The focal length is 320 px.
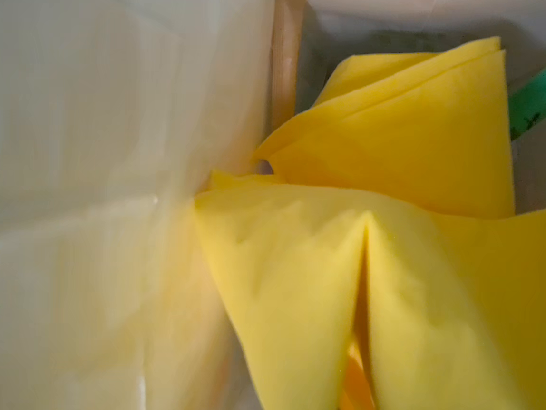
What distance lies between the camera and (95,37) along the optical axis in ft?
0.188

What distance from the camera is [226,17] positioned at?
8.7cm

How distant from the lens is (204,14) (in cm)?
8.0

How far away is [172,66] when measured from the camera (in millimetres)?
75

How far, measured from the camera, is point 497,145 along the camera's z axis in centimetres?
8.9

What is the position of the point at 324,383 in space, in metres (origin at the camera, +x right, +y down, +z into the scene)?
(0.011, 0.034, 0.065)

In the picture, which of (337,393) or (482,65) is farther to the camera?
(482,65)

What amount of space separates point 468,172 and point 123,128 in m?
0.091

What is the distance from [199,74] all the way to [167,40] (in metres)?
0.013

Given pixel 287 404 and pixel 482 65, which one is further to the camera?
pixel 482 65

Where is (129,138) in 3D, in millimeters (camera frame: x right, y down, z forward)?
(-29, -13, 69)

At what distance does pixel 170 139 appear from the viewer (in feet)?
0.262

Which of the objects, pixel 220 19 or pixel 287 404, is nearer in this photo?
pixel 287 404

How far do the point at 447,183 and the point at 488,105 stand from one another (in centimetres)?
2.4

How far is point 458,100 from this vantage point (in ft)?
0.296

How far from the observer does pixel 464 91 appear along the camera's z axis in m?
0.089

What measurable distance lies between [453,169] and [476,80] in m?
0.025

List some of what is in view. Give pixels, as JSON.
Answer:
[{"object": "yellow napkin", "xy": [329, 323]}]
